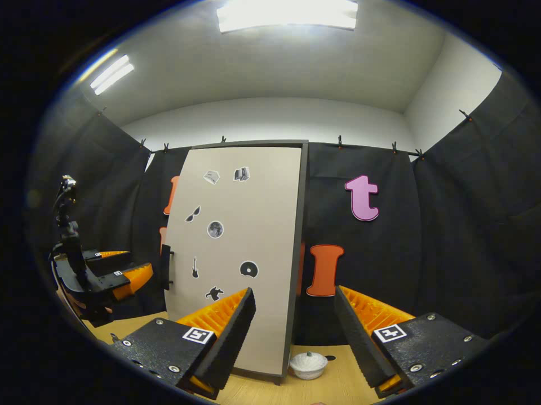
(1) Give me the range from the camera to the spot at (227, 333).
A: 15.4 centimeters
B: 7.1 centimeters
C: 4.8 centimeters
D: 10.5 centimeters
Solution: B
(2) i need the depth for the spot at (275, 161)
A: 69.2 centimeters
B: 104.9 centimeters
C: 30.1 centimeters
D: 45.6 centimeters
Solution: D
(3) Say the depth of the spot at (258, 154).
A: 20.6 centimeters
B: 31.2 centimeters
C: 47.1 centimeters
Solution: C
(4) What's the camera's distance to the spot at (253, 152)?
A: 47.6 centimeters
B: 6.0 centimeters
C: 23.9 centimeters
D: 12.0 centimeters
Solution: A
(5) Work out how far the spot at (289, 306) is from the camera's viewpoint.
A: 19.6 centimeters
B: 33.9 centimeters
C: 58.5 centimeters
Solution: B
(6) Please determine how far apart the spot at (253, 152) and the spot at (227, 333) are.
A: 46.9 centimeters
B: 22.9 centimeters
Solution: A
